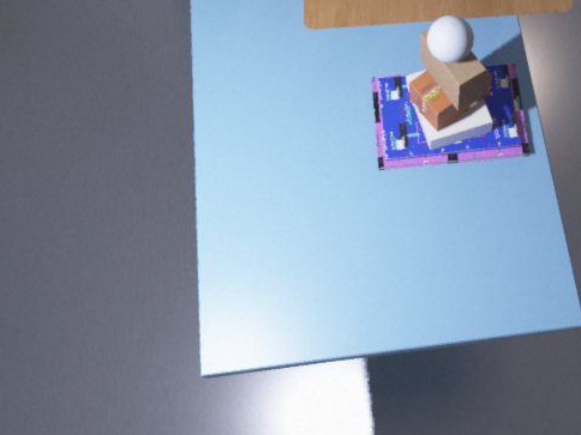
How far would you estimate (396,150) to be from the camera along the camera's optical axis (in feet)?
3.321

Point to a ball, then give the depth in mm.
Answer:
(450, 38), 822 mm

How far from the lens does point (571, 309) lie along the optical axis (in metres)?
0.911

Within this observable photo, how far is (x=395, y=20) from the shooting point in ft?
3.631

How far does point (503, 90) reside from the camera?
1012mm

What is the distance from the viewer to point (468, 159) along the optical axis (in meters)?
1.004

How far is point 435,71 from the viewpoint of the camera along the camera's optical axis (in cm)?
91.8

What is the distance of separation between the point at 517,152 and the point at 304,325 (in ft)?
1.270

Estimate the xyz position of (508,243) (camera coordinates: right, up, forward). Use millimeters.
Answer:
(300, -37, 957)

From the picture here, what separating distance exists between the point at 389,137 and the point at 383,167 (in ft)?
0.147

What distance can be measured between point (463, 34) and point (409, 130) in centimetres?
21.9

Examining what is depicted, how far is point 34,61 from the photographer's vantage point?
226.4 cm

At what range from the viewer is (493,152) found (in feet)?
3.258

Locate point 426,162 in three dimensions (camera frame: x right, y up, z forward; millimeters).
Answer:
(195, 79, 1008)

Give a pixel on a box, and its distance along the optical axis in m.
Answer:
[455,74], 0.863 m

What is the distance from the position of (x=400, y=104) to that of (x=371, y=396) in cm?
93.4
